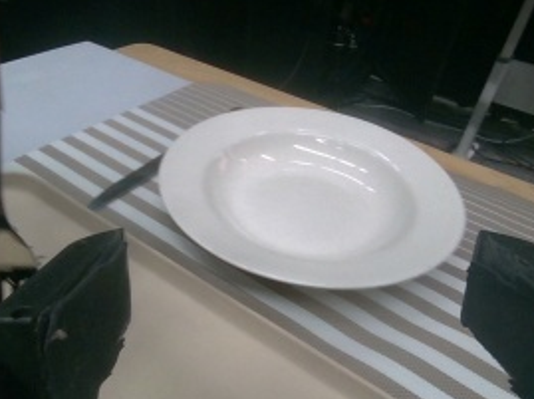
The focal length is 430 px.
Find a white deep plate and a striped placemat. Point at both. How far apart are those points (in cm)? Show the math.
White deep plate: pixel (302, 191), depth: about 34.1 cm
Striped placemat: pixel (386, 328), depth: about 25.5 cm
Gap in the image plane: about 9.7 cm
Depth gap = 34.1 - 25.5 = 8.6 cm
Total distance = sqrt(gap in the image plane^2 + depth gap^2) = sqrt(9.7^2 + 8.6^2) = 13.0 cm
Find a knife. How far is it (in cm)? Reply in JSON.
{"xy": [141, 175], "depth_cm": 34.7}
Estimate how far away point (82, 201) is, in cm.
32.1
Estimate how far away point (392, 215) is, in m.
0.31
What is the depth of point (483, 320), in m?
0.09
